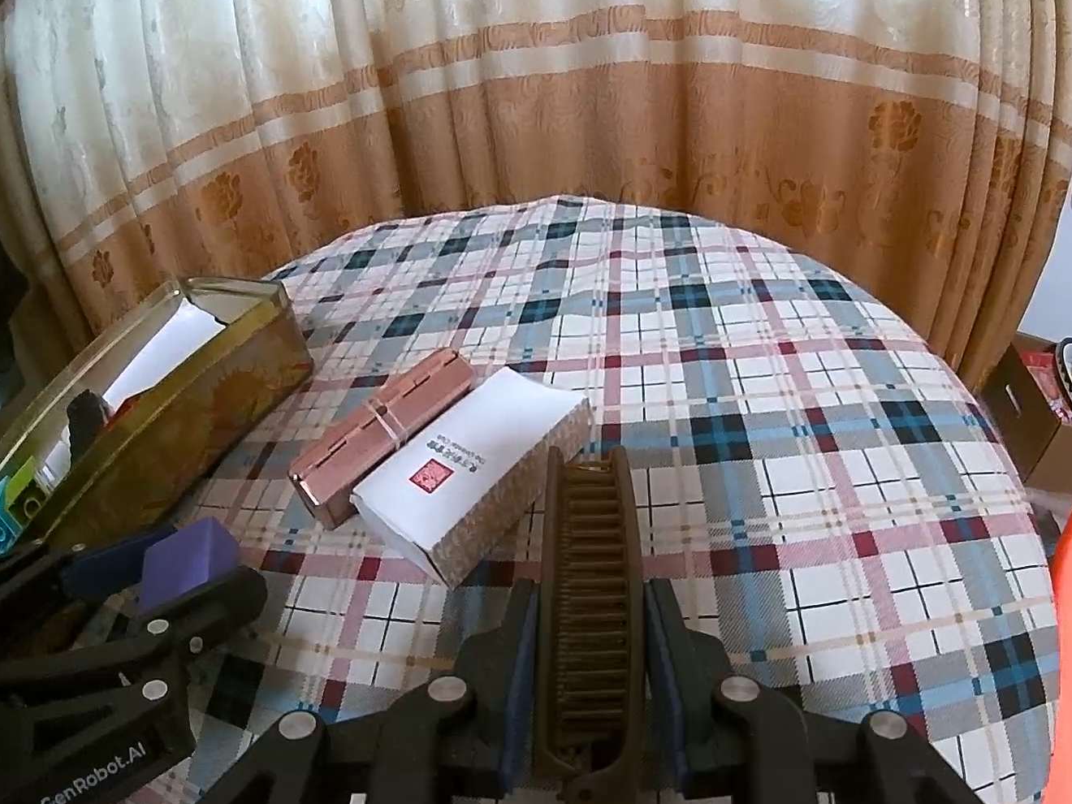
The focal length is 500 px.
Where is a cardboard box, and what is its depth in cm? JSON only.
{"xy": [466, 478], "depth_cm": 14.7}
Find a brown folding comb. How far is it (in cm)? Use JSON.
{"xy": [588, 738], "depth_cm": 9.2}
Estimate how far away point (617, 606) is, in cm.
11.2
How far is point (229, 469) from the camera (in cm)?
19.9
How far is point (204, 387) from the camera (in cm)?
18.2
